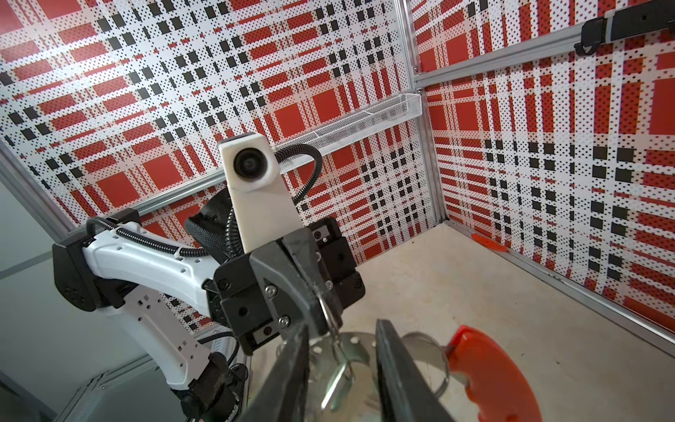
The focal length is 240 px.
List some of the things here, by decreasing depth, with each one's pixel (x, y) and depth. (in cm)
orange plastic object: [488, 243], 70.3 cm
white mesh tray: [329, 138], 68.7 cm

